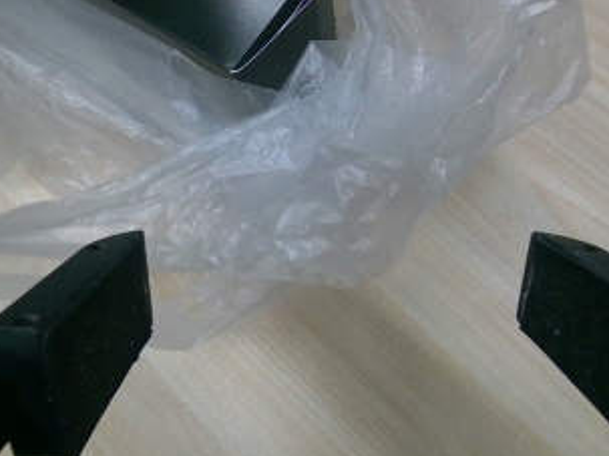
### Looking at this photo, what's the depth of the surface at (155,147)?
Roughly 17.7 cm.

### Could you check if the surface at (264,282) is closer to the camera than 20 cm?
Yes

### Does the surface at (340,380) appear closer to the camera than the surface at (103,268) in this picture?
No

